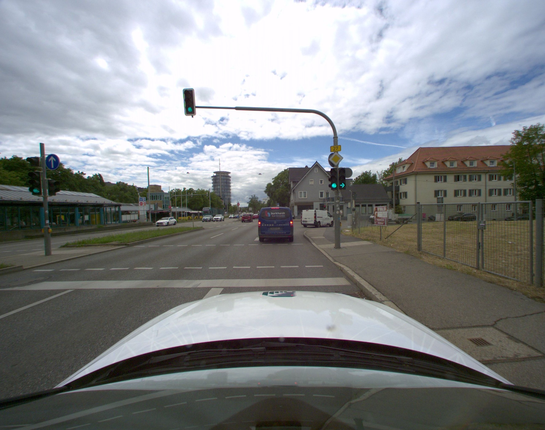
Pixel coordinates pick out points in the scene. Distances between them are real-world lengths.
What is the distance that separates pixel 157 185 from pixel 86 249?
67041 mm

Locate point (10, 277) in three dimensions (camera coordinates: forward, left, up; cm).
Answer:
(512, 667, -158)

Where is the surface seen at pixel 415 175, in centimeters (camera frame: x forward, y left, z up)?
(3939, -2692, 741)

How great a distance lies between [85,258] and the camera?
23.9ft

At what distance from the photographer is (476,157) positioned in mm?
39956

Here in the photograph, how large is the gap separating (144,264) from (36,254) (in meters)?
5.86

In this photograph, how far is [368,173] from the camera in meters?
49.6

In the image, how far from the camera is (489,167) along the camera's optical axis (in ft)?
129

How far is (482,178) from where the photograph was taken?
39.5 m

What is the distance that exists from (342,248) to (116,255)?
29.0ft

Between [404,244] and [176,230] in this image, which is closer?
[404,244]

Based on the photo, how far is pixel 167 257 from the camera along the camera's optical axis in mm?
7320

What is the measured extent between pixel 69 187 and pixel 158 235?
67102 mm

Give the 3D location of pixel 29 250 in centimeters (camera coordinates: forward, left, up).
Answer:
(979, 1183, -175)

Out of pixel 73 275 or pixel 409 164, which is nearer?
pixel 73 275

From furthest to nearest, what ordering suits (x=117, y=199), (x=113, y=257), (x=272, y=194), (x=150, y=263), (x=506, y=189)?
1. (x=117, y=199)
2. (x=272, y=194)
3. (x=506, y=189)
4. (x=113, y=257)
5. (x=150, y=263)

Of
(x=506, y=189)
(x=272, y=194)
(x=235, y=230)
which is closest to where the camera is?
(x=235, y=230)

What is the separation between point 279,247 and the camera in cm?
918

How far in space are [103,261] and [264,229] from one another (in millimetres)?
6202

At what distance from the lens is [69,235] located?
1963 centimetres

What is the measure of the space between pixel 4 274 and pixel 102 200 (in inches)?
1089

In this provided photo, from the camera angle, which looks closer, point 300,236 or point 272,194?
point 300,236

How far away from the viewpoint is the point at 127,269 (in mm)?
5732
